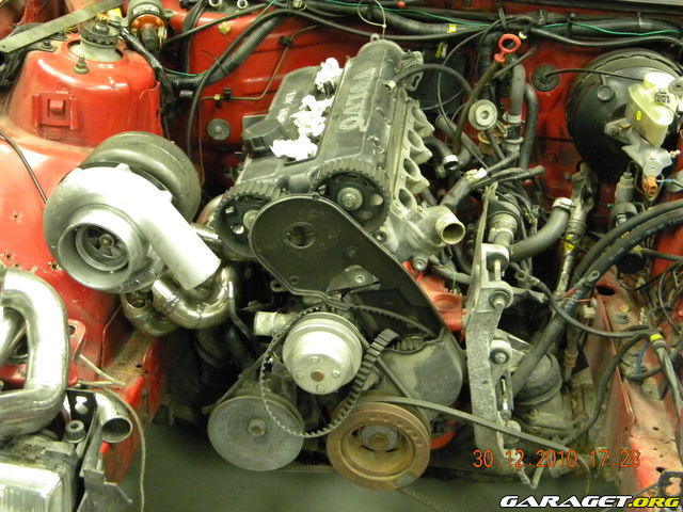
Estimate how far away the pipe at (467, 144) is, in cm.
164.0
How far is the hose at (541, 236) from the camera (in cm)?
145.0
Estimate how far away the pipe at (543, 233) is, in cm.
145.0
